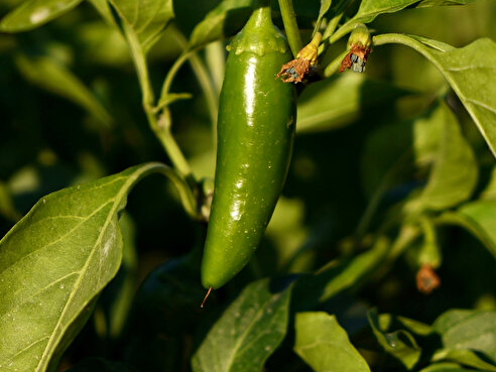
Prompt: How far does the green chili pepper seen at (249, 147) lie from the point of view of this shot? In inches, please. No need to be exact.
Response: 12 inches.

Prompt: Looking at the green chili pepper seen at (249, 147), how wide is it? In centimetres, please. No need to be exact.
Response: 2 centimetres.

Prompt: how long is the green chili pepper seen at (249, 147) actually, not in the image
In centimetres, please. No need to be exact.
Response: 7 centimetres.

